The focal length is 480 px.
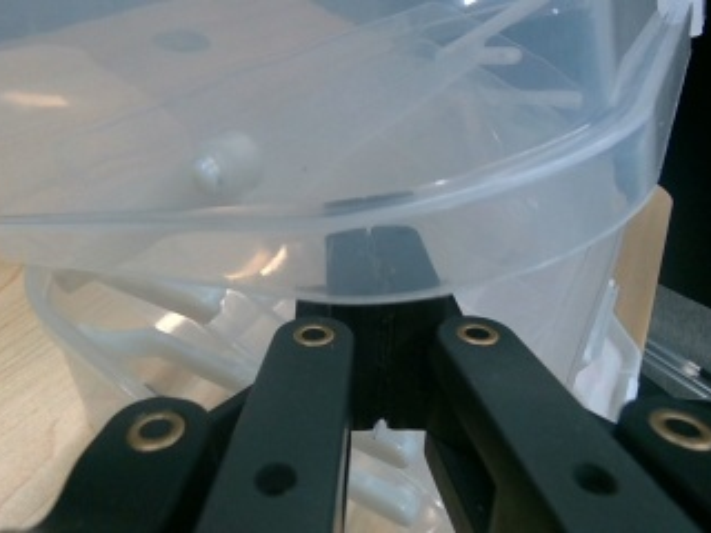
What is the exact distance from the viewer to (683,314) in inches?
60.85

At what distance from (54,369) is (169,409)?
0.224 metres

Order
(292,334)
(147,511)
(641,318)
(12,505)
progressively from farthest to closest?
(641,318) → (12,505) → (292,334) → (147,511)

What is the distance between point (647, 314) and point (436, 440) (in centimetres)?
38.9

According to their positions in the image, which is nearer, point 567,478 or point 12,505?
point 567,478

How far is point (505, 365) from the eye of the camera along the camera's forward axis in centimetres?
7.1

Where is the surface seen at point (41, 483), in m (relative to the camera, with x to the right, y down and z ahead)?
(-0.140, 0.096, 0.205)

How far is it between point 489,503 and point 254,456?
35mm

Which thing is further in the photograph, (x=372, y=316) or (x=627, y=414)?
(x=372, y=316)

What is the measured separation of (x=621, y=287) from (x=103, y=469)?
441mm

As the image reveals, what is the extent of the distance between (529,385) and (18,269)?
11.87 inches

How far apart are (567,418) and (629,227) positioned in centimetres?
49.5

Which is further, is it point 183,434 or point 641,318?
point 641,318

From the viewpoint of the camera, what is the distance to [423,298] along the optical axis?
9.0 centimetres

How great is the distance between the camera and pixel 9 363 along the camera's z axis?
9.29 inches

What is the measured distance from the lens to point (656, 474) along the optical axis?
0.182ft

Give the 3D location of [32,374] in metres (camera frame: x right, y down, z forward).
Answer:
(-0.165, 0.055, 0.235)

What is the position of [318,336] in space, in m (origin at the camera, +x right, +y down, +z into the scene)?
(-0.006, 0.012, 0.081)

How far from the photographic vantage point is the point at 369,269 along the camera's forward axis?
0.316 feet

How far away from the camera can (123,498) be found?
0.160 feet

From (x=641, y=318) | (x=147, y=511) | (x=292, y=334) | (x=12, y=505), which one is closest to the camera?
(x=147, y=511)

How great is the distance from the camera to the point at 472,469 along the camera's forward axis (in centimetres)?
7.3

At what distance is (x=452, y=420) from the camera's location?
77mm
